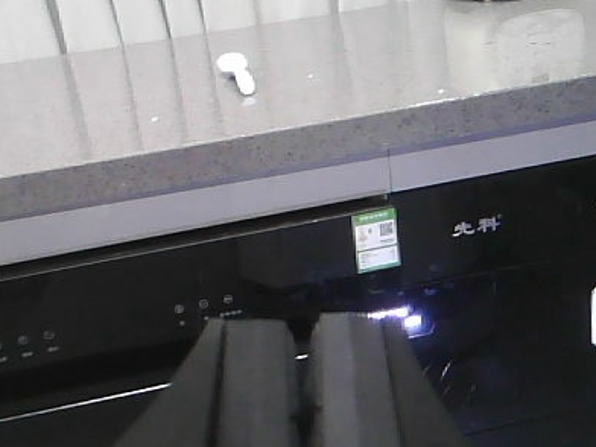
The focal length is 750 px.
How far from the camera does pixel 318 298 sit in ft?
2.578

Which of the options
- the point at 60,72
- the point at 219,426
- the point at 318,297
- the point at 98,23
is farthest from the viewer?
the point at 98,23

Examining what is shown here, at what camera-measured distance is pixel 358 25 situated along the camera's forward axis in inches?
45.52

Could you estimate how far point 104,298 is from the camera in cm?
74.9

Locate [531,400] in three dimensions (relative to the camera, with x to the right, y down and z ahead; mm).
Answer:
(269, 203, 885)

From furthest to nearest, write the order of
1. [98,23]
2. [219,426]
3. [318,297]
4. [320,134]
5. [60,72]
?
[98,23]
[60,72]
[318,297]
[320,134]
[219,426]

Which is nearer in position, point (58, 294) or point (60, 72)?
point (58, 294)

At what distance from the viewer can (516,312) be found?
838 millimetres

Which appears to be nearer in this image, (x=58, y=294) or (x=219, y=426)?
(x=219, y=426)

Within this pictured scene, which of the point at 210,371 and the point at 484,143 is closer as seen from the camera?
the point at 210,371

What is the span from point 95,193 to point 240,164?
0.458ft

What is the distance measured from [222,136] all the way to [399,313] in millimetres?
270

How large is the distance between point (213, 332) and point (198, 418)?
0.023 meters

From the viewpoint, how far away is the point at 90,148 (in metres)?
0.739

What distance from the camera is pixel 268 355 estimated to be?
105mm

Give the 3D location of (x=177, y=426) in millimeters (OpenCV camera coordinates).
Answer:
(-14, 24, 89)

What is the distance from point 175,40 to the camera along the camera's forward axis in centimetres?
124.9

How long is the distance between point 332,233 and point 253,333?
25.55 inches

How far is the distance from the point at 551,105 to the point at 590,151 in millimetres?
77

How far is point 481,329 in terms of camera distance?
83.9cm

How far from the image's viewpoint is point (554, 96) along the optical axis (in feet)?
2.402

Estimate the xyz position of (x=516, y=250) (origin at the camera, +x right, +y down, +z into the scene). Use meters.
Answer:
(0.233, 0.028, 0.809)

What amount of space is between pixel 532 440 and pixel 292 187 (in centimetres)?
43.6
